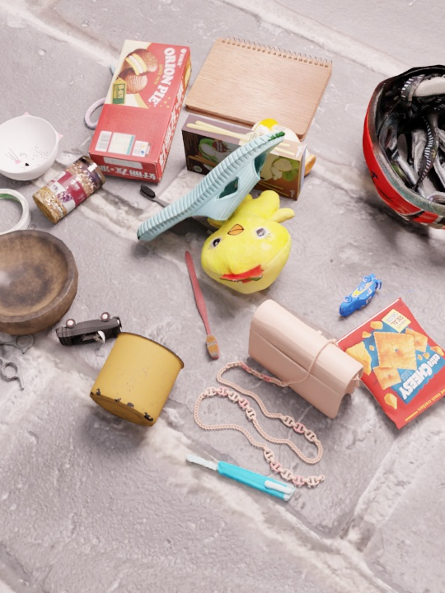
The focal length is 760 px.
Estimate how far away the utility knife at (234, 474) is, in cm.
98.5
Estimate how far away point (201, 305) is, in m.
1.097
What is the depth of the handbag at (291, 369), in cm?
97.7
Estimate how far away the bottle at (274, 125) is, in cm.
119.0
